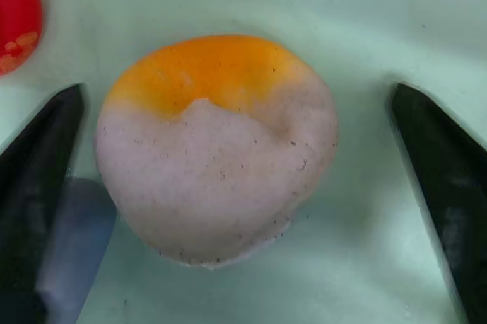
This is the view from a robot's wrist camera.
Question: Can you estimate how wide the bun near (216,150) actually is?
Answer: 5.8cm

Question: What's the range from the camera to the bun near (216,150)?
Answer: 9.6cm

